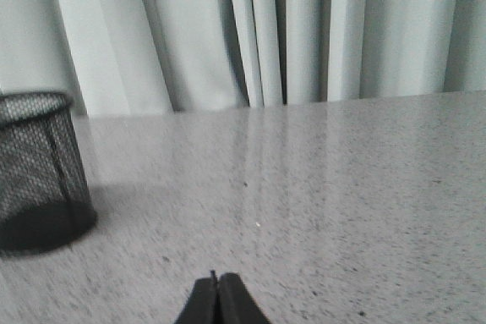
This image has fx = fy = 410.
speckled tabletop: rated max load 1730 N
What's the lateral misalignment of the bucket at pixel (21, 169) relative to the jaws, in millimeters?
left: 126 millimeters

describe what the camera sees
A black mesh container sits at the left of a speckled grey tabletop, with pale curtain-like folds behind it and a dark gripper tip at the bottom edge.

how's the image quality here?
Soft and a bit low-res, muted colours

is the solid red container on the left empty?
The container on the left is black mesh, not solid red.

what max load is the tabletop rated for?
The tabletop is rated for 1730 N.

